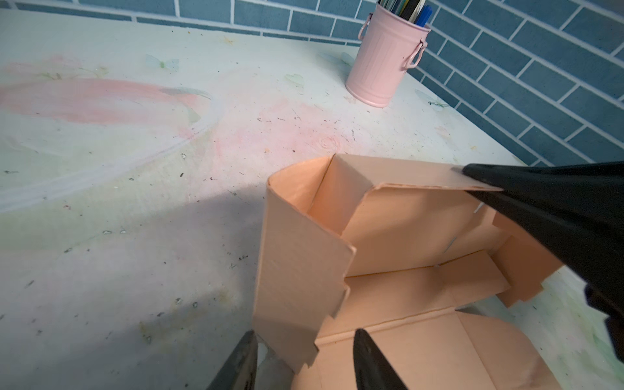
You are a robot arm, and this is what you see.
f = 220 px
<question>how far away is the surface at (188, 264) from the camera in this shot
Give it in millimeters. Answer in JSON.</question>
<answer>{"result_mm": 160}</answer>
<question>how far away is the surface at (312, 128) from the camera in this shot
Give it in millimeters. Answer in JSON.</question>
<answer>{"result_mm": 308}</answer>
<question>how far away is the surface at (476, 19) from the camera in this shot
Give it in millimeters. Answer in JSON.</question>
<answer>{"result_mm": 530}</answer>
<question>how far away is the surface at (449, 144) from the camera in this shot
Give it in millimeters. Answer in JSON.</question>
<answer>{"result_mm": 413}</answer>
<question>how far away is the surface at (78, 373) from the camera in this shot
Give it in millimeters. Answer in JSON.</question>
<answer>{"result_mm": 114}</answer>
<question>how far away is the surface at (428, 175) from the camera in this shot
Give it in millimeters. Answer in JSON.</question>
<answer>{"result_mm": 110}</answer>
